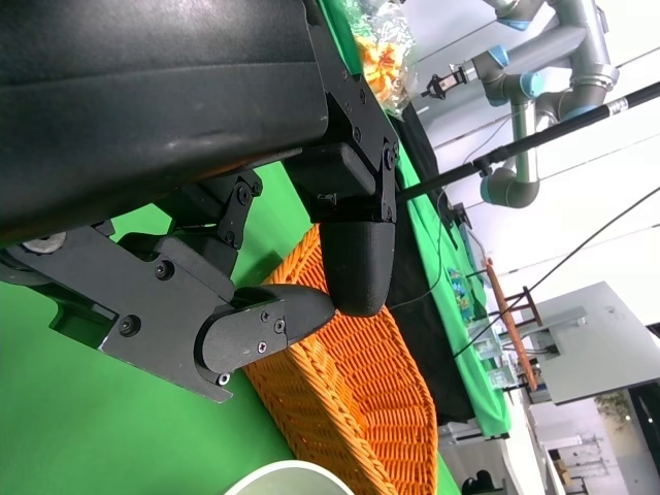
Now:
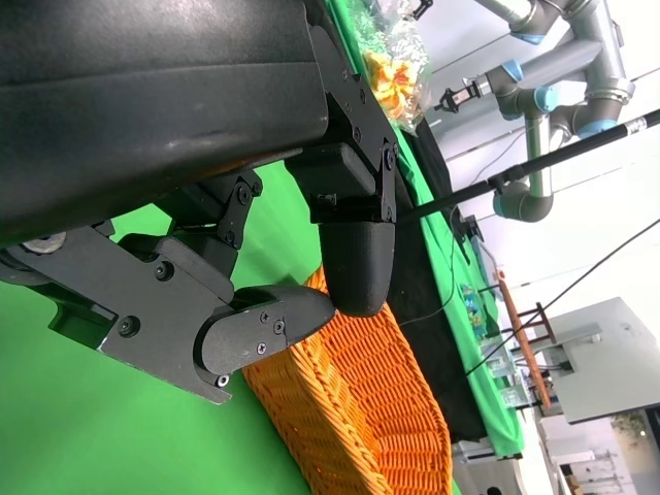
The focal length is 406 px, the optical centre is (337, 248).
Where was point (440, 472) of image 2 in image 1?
[426, 444]
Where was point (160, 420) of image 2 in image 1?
[142, 386]
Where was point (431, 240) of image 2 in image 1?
[418, 224]
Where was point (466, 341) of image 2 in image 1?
[454, 324]
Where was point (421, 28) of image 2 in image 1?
[406, 11]
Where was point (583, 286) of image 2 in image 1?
[569, 272]
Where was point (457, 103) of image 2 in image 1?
[444, 89]
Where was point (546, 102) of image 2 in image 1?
[531, 87]
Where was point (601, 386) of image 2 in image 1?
[586, 367]
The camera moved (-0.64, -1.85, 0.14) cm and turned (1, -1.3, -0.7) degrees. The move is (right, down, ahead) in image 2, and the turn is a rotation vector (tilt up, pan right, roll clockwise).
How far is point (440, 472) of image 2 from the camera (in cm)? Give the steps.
In image 1: (426, 444)
Lens distortion: small
Without the rotation = (426, 444) rotated by (-1, 1.3, 0.7) degrees = (434, 455)
Shift in y = 455 - 472 = -17 px
Pixels from centre = 455 - 248 = 207 px
Depth = (focal length · move down - pixels from centre · move ahead) / shift = (406 · (-1.85) - 207 · 0.14) / (-17) = (-751.1 - 28.98) / (-17) = -780.08 / (-17) = 45.9 cm
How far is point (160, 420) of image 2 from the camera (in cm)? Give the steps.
In image 1: (142, 386)
Lens distortion: small
Without the rotation = (142, 386) rotated by (-1, 1.3, 0.7) degrees = (150, 390)
Shift in y = 390 - 420 = -30 px
Pixels from centre = 390 - 248 = 142 px
Depth = (focal length · move down - pixels from centre · move ahead) / shift = (406 · (-1.85) - 142 · 0.14) / (-30) = (-751.1 - 19.88) / (-30) = -770.98 / (-30) = 25.7 cm
